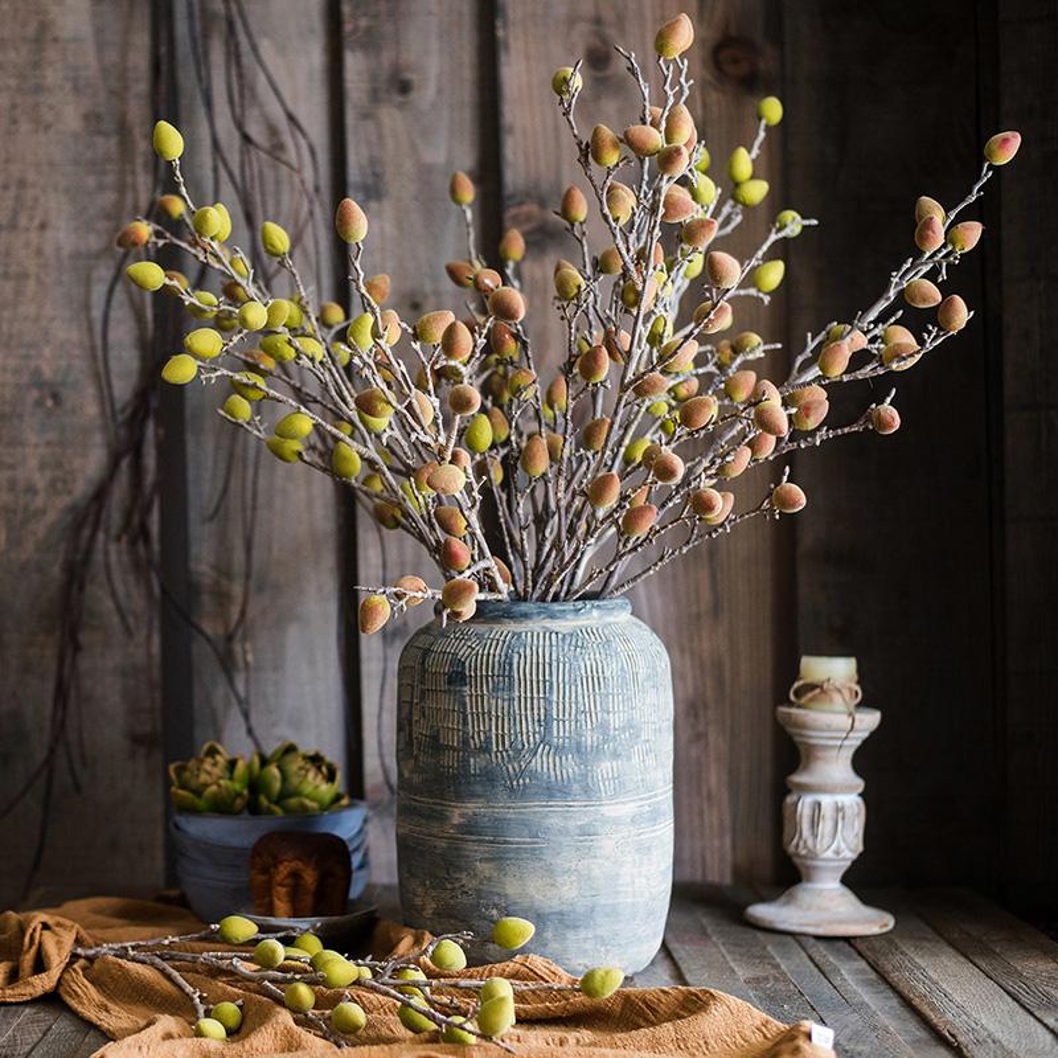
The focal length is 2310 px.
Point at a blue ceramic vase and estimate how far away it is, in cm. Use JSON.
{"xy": [537, 779], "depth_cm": 179.2}
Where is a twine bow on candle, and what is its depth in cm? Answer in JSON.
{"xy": [824, 689], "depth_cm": 198.9}
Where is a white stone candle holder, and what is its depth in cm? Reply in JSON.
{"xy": [823, 829], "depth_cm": 197.9}
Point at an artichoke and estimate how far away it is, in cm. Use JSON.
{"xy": [294, 783], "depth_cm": 199.2}
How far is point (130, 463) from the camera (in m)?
2.194
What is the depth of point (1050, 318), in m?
2.056
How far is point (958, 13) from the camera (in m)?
2.145
